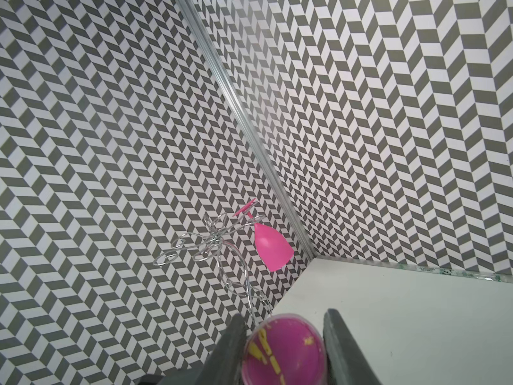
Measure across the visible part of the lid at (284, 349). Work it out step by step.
Actual span ~ 3.1 cm
Opposite edges: (244, 349), (324, 349)
Span in the image = 324 - 244 = 80 px
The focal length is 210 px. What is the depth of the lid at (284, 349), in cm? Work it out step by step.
Depth = focal length * actual span / span in the image = 210 * 3.1 / 80 = 8.1 cm
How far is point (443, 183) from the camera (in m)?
0.414
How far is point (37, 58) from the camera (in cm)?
45.6
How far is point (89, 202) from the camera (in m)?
0.495
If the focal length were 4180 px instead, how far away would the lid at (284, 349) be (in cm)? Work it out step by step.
Depth = focal length * actual span / span in the image = 4180 * 3.1 / 80 = 162.0 cm
